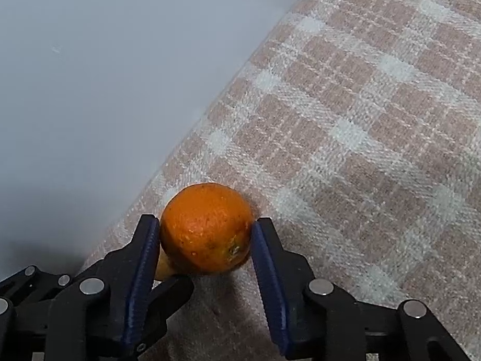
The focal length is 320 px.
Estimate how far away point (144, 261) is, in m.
0.092
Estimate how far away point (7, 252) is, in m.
0.155
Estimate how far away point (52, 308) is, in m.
0.065
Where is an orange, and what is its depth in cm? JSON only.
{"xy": [206, 230], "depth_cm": 11.0}
